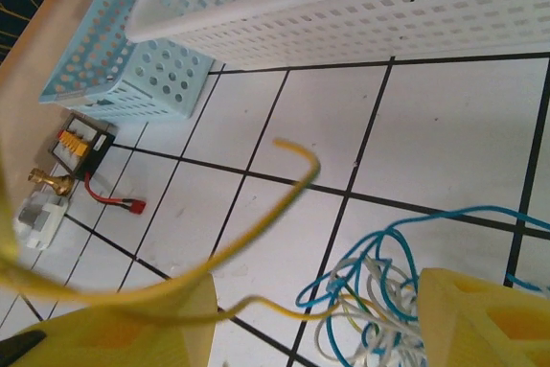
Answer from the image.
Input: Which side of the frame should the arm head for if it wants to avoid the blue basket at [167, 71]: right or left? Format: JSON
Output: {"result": "right"}
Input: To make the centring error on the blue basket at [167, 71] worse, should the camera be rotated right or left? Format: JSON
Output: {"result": "right"}
